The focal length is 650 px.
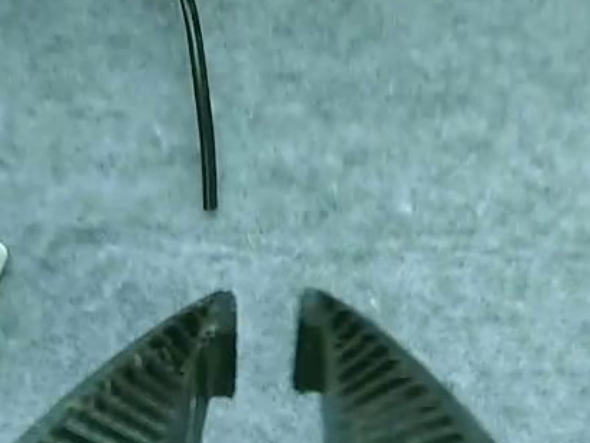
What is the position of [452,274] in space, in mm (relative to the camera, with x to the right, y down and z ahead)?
(51, 17, 213)

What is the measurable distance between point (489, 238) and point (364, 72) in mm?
71

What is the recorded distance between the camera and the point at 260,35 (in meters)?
0.232

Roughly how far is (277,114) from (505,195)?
82mm

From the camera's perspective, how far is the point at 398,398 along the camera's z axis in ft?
0.321

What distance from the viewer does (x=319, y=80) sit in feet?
0.746

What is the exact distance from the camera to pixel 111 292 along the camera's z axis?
0.720 feet

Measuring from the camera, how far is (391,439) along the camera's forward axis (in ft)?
0.297

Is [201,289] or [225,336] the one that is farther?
[201,289]

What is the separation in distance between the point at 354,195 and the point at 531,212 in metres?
0.058

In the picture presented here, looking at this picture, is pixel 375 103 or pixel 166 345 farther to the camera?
pixel 375 103

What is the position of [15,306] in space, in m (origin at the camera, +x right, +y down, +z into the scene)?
(-0.095, 0.029, 0.222)

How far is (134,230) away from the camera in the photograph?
0.223m

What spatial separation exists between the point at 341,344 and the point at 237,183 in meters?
0.120

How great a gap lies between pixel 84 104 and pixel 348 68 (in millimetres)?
96

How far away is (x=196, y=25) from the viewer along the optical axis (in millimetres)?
221

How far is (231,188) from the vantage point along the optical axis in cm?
22.4

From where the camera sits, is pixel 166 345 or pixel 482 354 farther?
pixel 482 354

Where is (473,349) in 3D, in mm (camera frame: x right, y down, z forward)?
(56, 40, 207)

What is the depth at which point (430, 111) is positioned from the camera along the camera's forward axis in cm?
22.2

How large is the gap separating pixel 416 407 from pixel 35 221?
17.1 centimetres
